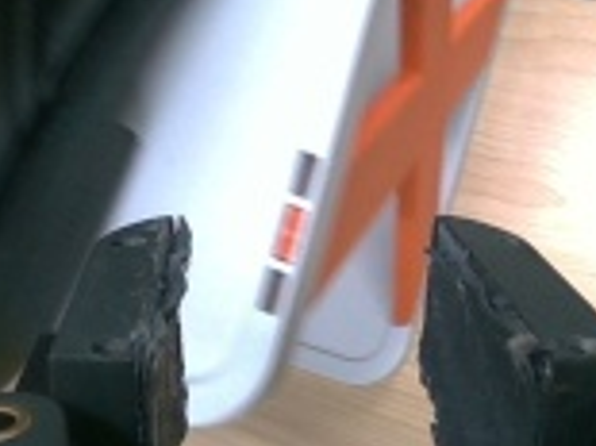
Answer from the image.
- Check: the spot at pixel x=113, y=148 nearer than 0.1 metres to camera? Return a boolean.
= false
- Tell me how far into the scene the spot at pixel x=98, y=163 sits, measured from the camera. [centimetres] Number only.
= 19.7
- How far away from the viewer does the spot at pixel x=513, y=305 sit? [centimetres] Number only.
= 8.3
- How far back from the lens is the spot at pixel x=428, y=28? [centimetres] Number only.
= 23.9
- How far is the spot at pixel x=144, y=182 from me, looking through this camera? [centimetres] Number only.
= 20.3
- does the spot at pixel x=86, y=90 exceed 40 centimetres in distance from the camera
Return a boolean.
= false
